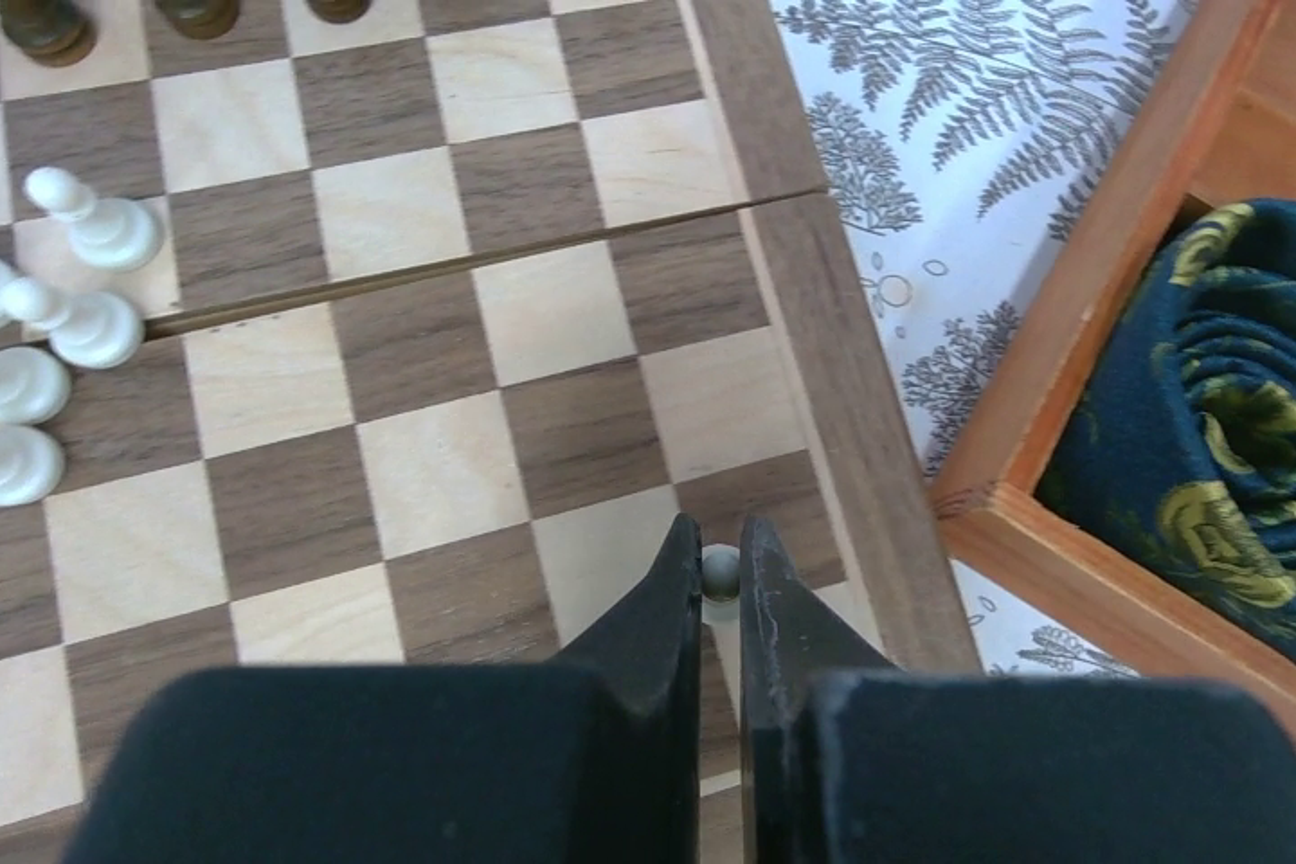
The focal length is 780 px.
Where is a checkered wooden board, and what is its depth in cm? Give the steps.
Pixel: (499, 359)
Opposite edges: (49, 431), (902, 431)
Size in the image = 902 - 49 = 853 px
Physical size ≈ 17.9 cm
Distance from the camera = focal length × physical size / size in the image = 780 × 17.9 / 853 = 16.4 cm
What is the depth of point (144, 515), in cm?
15.6
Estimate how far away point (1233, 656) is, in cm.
14.8
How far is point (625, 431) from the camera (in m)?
0.169
